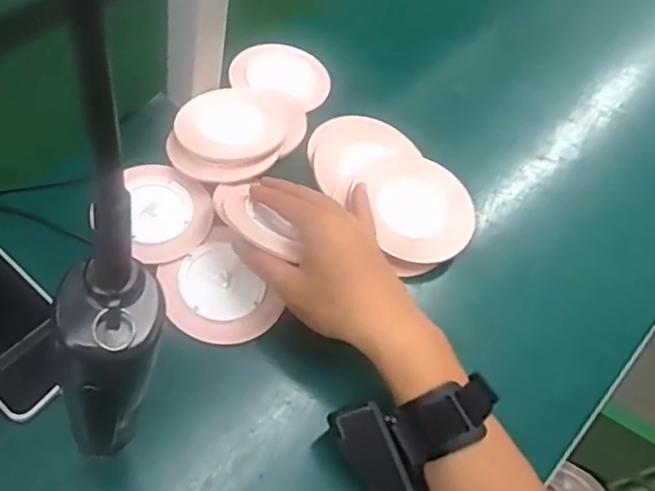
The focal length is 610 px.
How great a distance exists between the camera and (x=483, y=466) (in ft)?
1.40

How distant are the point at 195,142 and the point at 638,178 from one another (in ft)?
3.61

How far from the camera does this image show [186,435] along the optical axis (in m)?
0.45

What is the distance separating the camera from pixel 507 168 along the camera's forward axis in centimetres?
160.7

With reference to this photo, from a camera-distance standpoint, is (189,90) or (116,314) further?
(189,90)

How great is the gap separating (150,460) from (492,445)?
22.6 centimetres

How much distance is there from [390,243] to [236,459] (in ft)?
0.69

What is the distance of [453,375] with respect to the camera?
41.4 centimetres

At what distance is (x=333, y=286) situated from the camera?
0.43 meters

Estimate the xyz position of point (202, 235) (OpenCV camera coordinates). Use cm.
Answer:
(-10.3, -0.8, 49.5)

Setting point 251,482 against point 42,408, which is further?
point 251,482

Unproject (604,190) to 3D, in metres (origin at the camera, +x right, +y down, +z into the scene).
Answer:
(0.548, -0.121, 1.419)

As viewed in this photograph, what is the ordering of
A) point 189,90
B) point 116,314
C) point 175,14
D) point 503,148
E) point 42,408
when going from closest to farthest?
point 116,314, point 42,408, point 175,14, point 189,90, point 503,148

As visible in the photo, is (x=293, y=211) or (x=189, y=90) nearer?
(x=293, y=211)

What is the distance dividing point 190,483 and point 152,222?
0.652 ft

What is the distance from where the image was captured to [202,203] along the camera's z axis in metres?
0.51

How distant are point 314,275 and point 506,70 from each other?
1.25 metres

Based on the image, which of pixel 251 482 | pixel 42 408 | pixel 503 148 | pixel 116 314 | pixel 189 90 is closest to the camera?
pixel 116 314

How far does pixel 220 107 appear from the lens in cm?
54.5

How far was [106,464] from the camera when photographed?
421 mm

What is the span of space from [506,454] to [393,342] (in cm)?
9.3

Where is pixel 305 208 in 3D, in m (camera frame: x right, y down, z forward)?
(-0.018, -0.027, 0.447)

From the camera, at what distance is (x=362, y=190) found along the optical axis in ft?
1.71
